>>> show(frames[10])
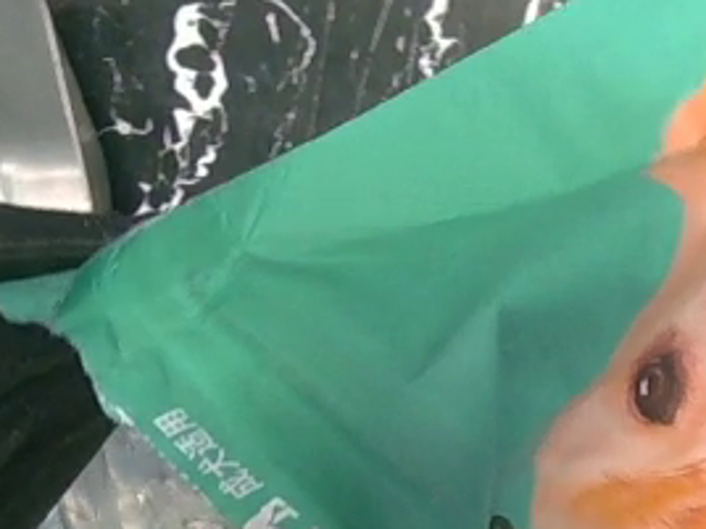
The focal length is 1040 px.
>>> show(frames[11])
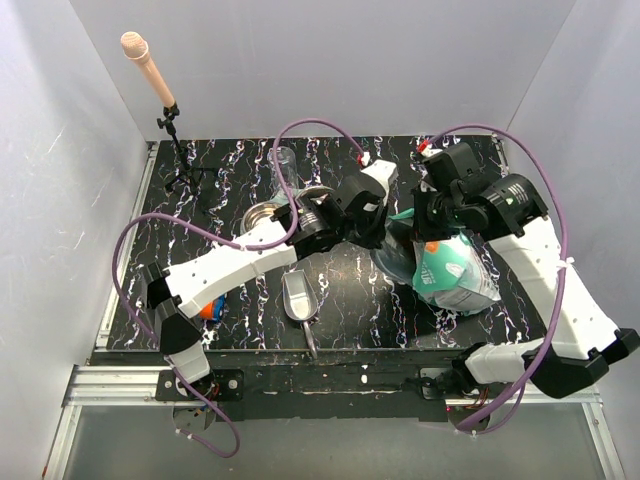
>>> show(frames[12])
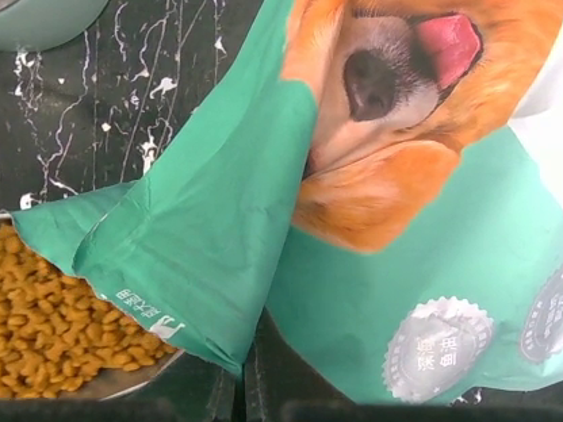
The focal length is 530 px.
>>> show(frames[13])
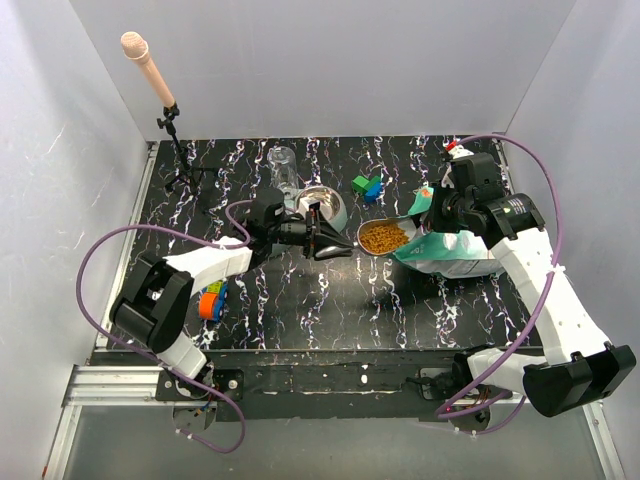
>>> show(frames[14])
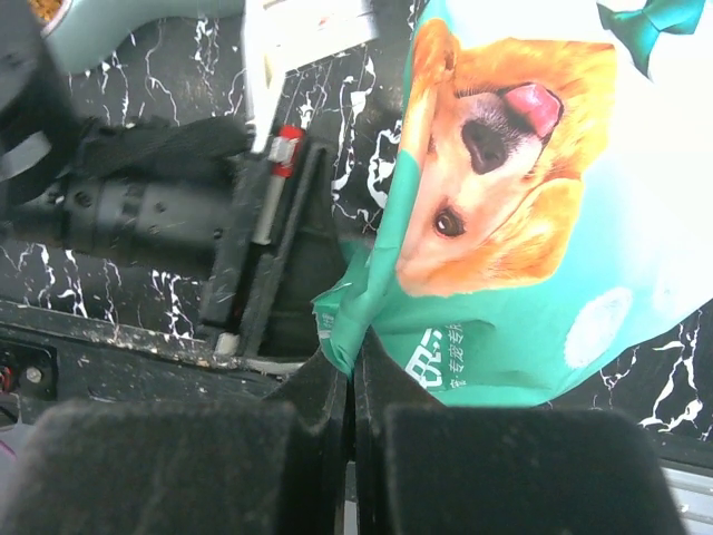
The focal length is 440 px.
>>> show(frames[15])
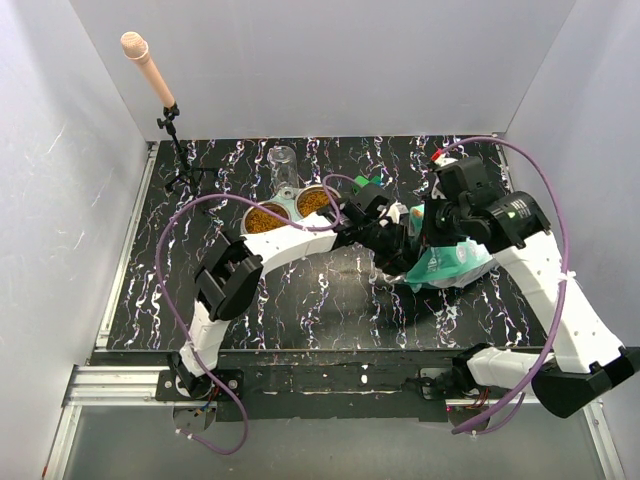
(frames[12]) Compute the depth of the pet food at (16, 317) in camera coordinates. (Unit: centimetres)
~19.4 centimetres.
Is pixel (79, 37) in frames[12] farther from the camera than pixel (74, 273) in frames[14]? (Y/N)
N.
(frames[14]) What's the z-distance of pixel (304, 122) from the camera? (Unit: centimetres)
~39.1 centimetres.
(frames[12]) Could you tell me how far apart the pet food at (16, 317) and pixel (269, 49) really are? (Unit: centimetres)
~13.9 centimetres.
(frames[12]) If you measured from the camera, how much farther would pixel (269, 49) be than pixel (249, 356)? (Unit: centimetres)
~3.8 centimetres.
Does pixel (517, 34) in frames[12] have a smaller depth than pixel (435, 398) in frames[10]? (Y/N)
N.
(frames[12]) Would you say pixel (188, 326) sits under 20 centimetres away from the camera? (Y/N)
Y.
